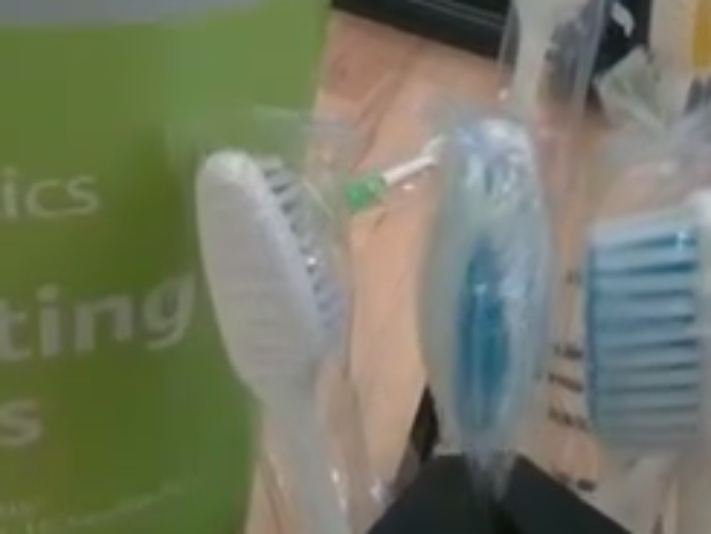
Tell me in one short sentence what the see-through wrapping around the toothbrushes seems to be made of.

It seems to be made of thin, clear plastic.

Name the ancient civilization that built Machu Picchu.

The Inca

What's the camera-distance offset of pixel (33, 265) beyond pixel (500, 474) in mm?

28 mm

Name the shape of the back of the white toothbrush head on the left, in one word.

Oval

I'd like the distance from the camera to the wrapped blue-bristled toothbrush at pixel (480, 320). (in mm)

99 mm

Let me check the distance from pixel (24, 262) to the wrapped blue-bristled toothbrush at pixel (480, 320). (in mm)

61 mm

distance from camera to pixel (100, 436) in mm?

148 mm

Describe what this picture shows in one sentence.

Several toothbrushes in clear wrappers are held up over a wood-toned surface, beside a large green package with white lettering.

